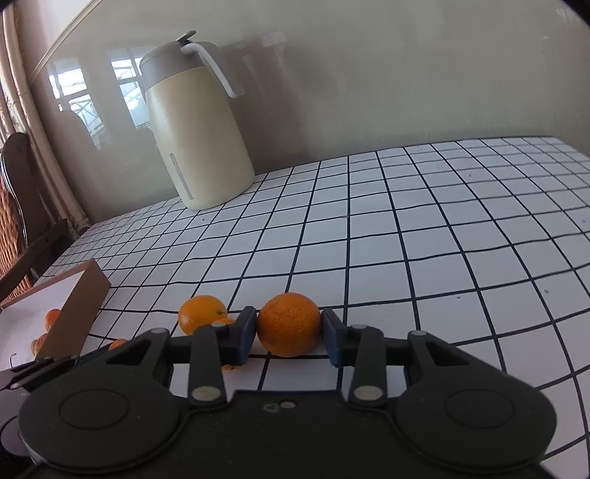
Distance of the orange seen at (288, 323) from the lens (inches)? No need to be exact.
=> 5
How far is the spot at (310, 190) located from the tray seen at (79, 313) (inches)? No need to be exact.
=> 13
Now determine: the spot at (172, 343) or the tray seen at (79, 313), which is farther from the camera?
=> tray seen at (79, 313)
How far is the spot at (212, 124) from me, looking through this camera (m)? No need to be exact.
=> 0.36
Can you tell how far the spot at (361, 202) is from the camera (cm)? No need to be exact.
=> 29
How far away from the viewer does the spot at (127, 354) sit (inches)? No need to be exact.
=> 3
